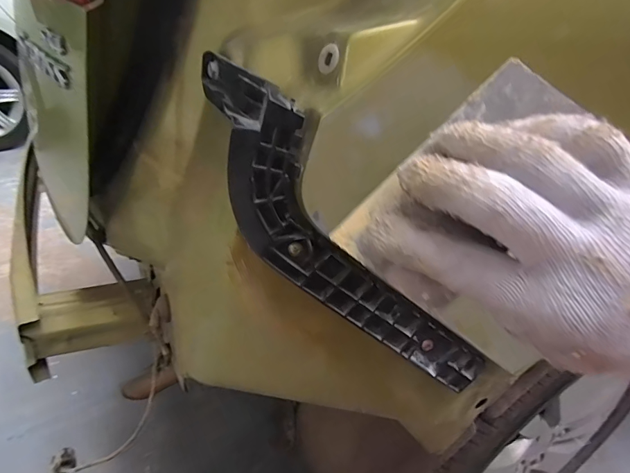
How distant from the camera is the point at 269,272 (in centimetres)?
28.9

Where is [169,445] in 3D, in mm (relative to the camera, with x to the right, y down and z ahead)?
(-332, 477, 914)

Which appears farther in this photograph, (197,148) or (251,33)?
(197,148)

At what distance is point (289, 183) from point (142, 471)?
887 mm

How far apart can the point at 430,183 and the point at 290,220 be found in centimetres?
10.6

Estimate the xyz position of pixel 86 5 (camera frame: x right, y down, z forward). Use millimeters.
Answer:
(-153, -154, 268)

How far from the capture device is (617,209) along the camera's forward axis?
0.172 metres

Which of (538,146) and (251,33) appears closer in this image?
(538,146)

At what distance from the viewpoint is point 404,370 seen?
0.337 meters

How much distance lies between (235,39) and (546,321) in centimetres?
27.2

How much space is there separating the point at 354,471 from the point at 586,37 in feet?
3.172

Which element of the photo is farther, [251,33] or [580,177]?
[251,33]

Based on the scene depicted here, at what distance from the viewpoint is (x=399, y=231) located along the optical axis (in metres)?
0.212

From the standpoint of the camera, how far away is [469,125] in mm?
201

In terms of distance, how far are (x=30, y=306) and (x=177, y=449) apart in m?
0.570

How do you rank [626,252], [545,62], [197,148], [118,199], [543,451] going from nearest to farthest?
[626,252] < [197,148] < [118,199] < [543,451] < [545,62]

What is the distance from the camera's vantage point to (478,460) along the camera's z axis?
1.670 ft

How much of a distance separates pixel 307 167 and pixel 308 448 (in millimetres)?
538

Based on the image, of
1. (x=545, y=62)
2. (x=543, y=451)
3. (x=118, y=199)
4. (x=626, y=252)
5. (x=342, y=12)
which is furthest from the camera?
(x=545, y=62)

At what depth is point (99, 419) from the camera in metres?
0.961

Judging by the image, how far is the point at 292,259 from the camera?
0.291 meters

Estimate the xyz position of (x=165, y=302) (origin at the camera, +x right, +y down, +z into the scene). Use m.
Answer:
(-0.169, 0.074, 0.455)

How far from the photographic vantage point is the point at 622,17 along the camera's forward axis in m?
0.772
